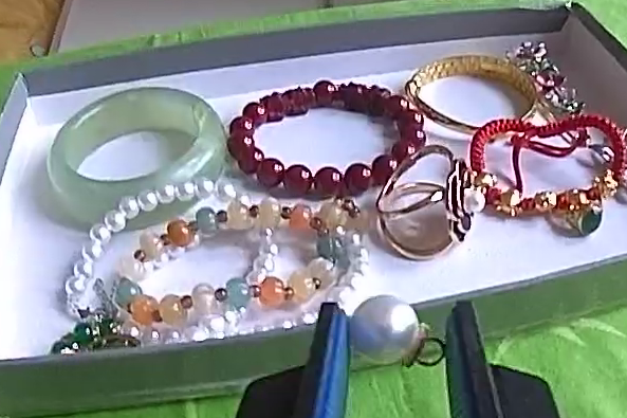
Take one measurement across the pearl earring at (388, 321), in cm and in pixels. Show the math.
Physical size ≈ 1.5 cm
Edges: (388, 295), (388, 363)
Size in pixels = 363 - 295 = 68 px
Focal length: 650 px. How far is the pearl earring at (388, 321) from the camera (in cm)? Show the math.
Distance from the camera = focal length × physical size / size in pixels = 650 × 1.5 / 68 = 14.3 cm
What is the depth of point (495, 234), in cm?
24.7
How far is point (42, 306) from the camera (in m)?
0.208
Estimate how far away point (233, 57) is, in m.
0.308
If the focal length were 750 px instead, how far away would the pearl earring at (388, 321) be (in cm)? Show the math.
Distance from the camera = focal length × physical size / size in pixels = 750 × 1.5 / 68 = 16.5 cm
